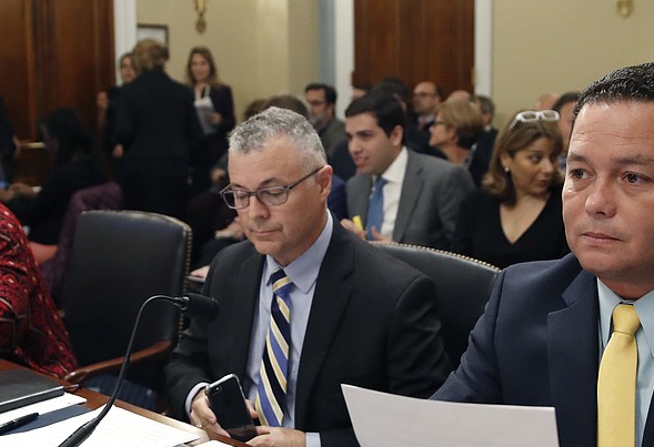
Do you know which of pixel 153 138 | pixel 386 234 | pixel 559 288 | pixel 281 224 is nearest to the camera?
pixel 559 288

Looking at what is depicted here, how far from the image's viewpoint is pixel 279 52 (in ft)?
29.2

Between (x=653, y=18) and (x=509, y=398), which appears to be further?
(x=653, y=18)

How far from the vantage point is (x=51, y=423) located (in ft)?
5.93

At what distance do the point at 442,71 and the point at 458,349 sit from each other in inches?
259

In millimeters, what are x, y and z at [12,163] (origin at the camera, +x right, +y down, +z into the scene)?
(-2231, -425, 7032)

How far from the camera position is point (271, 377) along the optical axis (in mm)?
2096

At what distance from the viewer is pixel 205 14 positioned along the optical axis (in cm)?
861

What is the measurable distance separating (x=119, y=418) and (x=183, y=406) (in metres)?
0.35

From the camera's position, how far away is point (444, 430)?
104cm

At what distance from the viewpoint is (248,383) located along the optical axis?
2.15m

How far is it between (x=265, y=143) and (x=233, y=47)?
704 cm

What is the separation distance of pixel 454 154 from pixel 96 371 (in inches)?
142

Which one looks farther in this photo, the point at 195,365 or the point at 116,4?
the point at 116,4

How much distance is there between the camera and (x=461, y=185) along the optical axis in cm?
413

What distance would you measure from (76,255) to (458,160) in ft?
10.7

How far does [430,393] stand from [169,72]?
6.87m

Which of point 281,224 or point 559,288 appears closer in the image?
point 559,288

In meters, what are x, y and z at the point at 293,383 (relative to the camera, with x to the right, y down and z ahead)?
(-0.07, 0.34, 2.09)

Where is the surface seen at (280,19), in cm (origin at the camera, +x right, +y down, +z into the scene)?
(-42, -182, 883)

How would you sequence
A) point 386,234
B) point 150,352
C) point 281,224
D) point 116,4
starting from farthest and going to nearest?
point 116,4
point 386,234
point 150,352
point 281,224

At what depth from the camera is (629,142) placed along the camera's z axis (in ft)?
4.32

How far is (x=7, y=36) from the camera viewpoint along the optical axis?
24.2 feet
